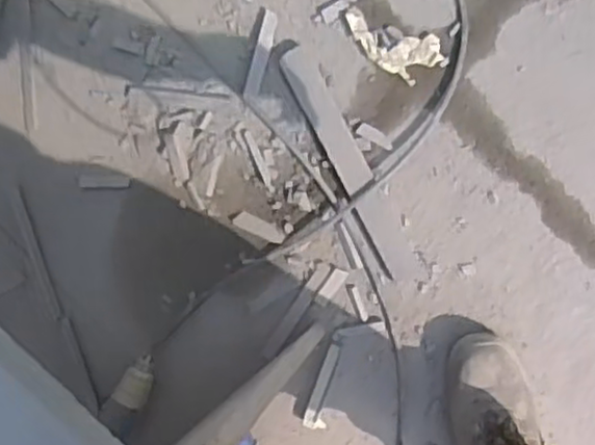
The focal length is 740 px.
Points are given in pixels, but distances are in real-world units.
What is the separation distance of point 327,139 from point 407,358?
325 millimetres

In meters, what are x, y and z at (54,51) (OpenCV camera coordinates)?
(-0.324, -0.229, 1.085)

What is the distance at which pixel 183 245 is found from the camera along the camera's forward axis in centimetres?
108.2

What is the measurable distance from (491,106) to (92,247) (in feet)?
1.96

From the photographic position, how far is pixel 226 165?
106.7 centimetres

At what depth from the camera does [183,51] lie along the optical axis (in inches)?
41.97

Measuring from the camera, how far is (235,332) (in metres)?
1.06

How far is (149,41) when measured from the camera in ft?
3.52

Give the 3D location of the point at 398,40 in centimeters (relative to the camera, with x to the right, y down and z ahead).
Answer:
(13.9, -24.5, 101.9)

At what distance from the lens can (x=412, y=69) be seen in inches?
40.14

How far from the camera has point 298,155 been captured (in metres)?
1.05

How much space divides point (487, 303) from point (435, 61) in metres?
0.34

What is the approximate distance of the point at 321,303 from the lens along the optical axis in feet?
3.46

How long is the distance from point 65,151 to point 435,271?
0.55 m

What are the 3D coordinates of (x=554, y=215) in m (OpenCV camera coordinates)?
(0.354, -0.010, 0.993)

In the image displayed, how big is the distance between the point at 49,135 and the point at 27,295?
225 millimetres

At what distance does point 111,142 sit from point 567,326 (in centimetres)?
68.7

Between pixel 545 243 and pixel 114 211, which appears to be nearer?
pixel 545 243

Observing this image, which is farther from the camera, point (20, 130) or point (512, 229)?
point (20, 130)

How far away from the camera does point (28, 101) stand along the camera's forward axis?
1100mm
